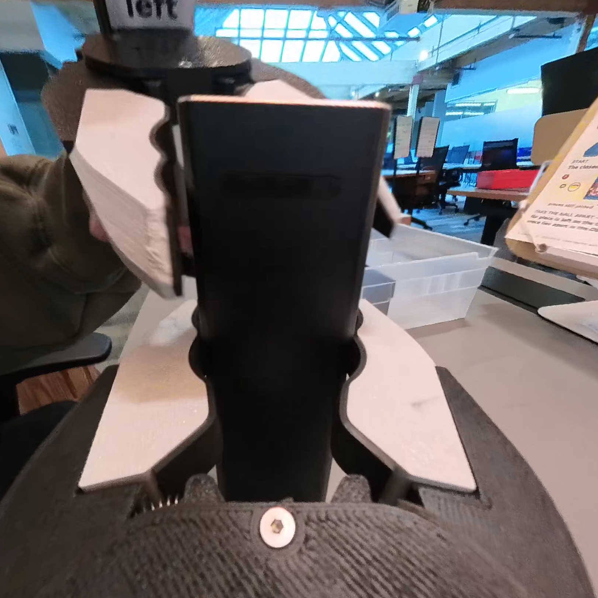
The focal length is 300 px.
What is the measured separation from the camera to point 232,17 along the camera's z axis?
5.24m

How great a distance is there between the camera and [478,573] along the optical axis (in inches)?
1.74

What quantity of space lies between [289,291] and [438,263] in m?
0.34

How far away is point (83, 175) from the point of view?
80 mm

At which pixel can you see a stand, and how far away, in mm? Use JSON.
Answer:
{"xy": [592, 321], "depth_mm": 425}

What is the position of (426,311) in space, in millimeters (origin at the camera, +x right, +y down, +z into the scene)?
(168, 21, 417)

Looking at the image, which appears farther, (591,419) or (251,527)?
(591,419)

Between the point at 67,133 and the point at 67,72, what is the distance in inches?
1.95

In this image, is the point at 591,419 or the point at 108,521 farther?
the point at 591,419

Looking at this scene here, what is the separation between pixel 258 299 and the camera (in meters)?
0.09

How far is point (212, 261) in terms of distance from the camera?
0.265ft

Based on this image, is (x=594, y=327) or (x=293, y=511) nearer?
(x=293, y=511)

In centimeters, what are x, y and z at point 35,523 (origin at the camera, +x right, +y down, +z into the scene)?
(-4.8, 4.1, 4.7)

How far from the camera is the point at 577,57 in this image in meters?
1.50

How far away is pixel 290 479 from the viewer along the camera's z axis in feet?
0.38

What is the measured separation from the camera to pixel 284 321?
3.56 inches

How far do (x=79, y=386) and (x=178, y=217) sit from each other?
3.155ft

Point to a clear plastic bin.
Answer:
(429, 272)

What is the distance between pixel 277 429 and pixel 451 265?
0.35 m
